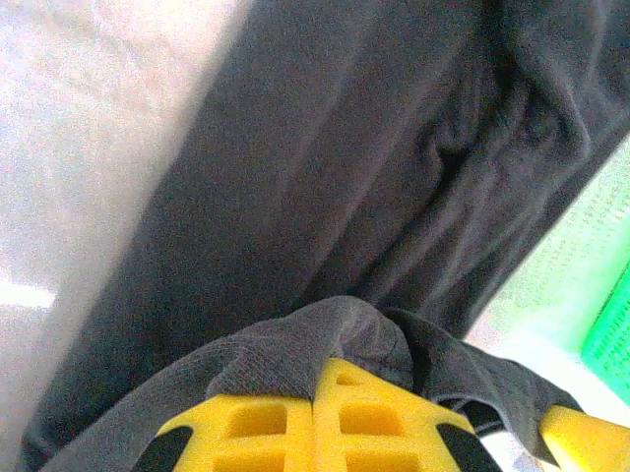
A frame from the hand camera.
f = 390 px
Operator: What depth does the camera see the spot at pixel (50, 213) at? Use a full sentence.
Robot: The distance between the lens and the spot at pixel (50, 213) is 4.2 inches.
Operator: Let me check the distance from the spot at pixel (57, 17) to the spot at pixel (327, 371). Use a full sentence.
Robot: A straight line from the spot at pixel (57, 17) to the spot at pixel (327, 371) would be 3.9 inches long.
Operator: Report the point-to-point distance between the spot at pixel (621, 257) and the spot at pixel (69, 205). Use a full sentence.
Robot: In the real scene, the spot at pixel (621, 257) and the spot at pixel (69, 205) are separated by 18.3 inches, point to point.
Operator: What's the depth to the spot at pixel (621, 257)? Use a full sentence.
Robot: From where the picture was taken, the spot at pixel (621, 257) is about 14.9 inches away.
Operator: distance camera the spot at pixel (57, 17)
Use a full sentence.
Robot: The spot at pixel (57, 17) is at a depth of 3.4 inches.
